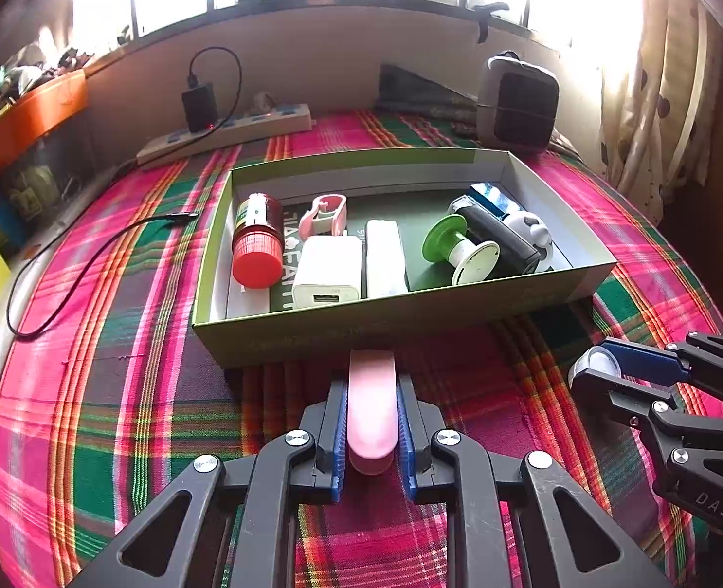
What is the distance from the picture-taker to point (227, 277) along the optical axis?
16.4 centimetres

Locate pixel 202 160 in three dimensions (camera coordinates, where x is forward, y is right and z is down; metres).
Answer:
(0.310, -0.198, -0.166)

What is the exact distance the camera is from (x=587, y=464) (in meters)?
0.096

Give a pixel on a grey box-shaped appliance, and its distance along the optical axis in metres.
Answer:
[517, 102], 0.279 metres

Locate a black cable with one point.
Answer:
(80, 273)

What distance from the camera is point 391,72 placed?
387 mm

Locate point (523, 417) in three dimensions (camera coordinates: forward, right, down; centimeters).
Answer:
(11.6, 7.5, 5.7)

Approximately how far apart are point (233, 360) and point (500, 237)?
0.508ft

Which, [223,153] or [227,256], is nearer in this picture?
[227,256]

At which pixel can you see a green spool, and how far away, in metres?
(459,246), 0.153 metres

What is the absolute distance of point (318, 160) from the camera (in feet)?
0.683

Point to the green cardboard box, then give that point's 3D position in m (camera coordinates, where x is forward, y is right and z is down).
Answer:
[393,319], at (0.127, 0.014, 0.011)

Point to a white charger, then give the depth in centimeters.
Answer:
[328,273], 14.3 centimeters

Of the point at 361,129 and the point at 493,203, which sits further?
the point at 361,129

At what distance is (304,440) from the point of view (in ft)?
0.251

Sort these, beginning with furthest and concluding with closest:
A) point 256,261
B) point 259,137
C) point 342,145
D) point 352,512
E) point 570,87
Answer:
point 570,87 → point 259,137 → point 342,145 → point 256,261 → point 352,512

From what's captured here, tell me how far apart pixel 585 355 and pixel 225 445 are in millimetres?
173

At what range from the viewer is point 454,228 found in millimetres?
160

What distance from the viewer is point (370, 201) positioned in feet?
0.730

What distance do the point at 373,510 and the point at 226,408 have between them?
0.077 metres

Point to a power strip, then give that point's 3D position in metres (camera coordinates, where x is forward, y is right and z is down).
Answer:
[233, 132], at (0.326, -0.168, -0.212)

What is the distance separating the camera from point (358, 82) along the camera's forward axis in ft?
1.324

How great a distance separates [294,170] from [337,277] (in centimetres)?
11.6
